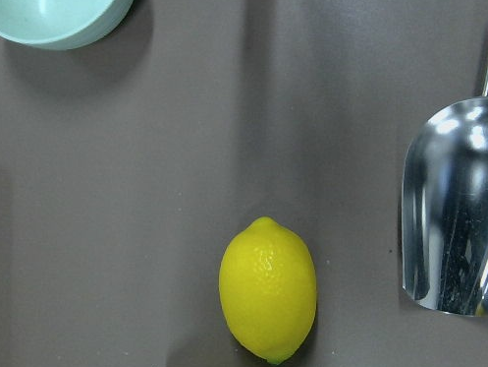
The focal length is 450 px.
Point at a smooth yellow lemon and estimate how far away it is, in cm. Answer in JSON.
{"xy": [268, 290], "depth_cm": 27.5}
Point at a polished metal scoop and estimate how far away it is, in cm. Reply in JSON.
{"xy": [478, 208], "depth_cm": 30.3}
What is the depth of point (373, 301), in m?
0.33
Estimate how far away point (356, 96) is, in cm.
35.0
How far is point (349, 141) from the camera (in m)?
0.35
